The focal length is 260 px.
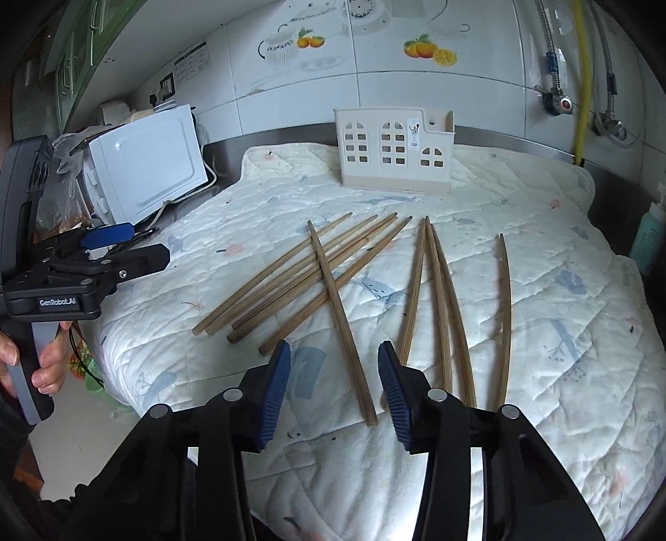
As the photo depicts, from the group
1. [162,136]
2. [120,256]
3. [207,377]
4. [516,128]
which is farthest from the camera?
[162,136]

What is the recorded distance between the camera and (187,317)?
0.685 ft

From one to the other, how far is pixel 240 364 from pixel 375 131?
366mm

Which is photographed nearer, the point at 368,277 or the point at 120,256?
the point at 120,256

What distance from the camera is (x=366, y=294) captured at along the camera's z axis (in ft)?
0.69

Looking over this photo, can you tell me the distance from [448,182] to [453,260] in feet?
0.66

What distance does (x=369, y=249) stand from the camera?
10.36 inches

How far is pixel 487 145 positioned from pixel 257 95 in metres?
0.53

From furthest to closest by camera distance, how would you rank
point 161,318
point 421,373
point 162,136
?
point 162,136, point 161,318, point 421,373

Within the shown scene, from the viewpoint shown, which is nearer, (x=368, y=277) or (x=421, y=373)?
(x=421, y=373)

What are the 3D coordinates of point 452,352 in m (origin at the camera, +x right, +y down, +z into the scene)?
(0.080, 0.046, 0.153)

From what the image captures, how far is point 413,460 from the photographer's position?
4.07 inches

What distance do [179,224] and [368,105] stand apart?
1.412ft

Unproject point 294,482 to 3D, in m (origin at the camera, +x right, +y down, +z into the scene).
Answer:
(-0.019, 0.101, 0.101)

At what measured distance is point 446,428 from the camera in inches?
2.34

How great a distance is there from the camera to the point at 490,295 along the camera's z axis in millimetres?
188

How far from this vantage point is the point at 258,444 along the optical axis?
0.205ft

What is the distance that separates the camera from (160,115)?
0.41 metres

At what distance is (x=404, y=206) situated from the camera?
0.34 metres

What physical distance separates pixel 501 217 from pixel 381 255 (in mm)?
213

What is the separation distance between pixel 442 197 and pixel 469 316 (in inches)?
10.11

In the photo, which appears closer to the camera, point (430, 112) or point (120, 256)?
point (120, 256)

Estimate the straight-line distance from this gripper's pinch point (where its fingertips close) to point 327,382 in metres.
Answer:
0.03

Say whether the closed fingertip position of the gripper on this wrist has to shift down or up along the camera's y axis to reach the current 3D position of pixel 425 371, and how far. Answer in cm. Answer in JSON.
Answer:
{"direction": "down", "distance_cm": 1.9}

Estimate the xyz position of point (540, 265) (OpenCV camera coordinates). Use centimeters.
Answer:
(22.5, -2.0, 20.9)

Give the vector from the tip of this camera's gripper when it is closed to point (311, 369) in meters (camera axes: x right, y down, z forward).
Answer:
(-0.015, 0.019, 0.029)

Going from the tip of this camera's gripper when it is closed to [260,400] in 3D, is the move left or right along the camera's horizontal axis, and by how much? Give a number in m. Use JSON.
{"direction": "left", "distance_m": 0.025}
